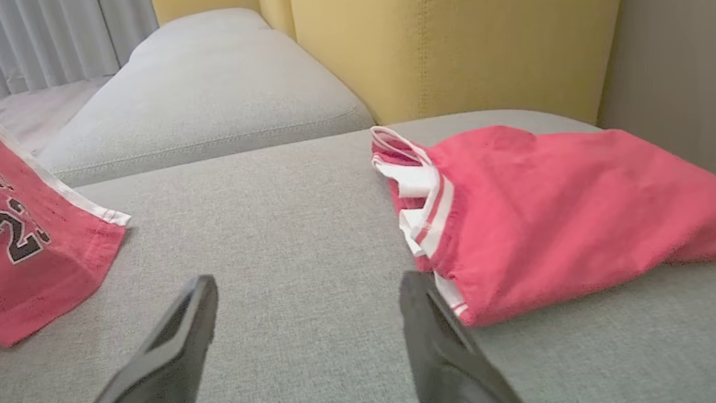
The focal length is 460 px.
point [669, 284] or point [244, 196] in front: point [669, 284]
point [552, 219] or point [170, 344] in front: point [170, 344]
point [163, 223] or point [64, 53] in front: point [163, 223]
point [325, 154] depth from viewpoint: 45.0 cm
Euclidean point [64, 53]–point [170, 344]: 409.2 cm
